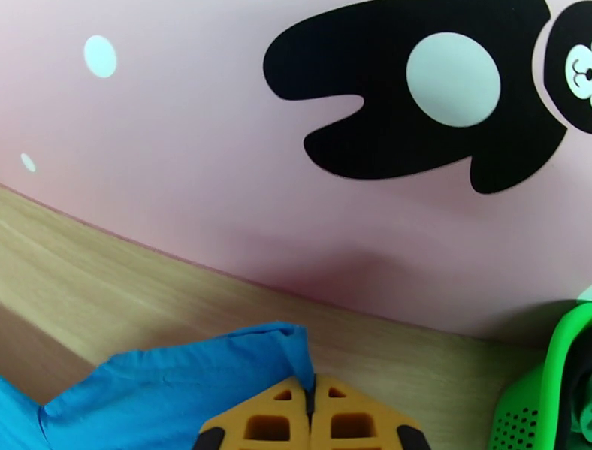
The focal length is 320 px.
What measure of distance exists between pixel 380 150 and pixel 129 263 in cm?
20.4

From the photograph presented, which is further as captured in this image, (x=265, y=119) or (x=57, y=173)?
(x=57, y=173)

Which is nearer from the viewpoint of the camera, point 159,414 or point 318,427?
point 318,427

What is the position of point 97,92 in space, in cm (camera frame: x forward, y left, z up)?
(11.7, 9.6, 6.4)

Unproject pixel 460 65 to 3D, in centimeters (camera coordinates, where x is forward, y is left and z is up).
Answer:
(7.4, -4.8, 4.7)

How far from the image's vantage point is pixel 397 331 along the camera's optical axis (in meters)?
0.212

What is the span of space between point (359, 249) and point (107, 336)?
0.186 meters

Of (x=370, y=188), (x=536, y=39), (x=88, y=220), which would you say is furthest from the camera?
(x=88, y=220)

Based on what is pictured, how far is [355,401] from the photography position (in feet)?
0.231

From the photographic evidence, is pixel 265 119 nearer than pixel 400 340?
Yes

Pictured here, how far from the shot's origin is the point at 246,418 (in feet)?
0.212

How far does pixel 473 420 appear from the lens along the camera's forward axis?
0.172 m

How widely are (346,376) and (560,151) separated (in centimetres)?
18.2

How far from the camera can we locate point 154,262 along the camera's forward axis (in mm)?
225

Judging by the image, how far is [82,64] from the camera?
0.341 feet

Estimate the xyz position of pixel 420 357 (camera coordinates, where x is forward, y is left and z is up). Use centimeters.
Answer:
(20.1, -9.0, -9.6)

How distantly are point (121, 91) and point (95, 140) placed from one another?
0.048m

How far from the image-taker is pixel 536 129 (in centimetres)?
7.9

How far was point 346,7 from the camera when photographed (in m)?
0.072

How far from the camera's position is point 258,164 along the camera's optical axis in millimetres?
131

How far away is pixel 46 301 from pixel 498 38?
1.045ft

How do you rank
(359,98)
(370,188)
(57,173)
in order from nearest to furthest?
1. (359,98)
2. (370,188)
3. (57,173)

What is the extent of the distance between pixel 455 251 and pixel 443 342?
10.8 cm
